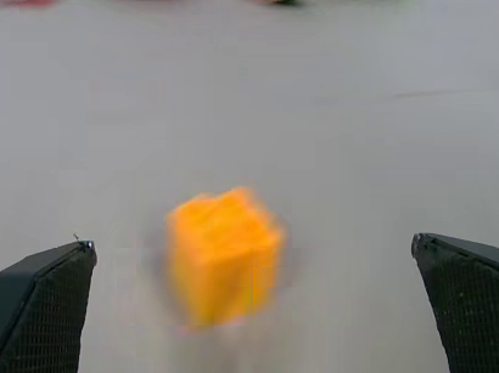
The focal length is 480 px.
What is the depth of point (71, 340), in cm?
8.7
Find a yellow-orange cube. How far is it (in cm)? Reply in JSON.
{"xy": [224, 253], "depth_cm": 16.9}
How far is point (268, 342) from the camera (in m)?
0.194
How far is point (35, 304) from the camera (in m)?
0.071
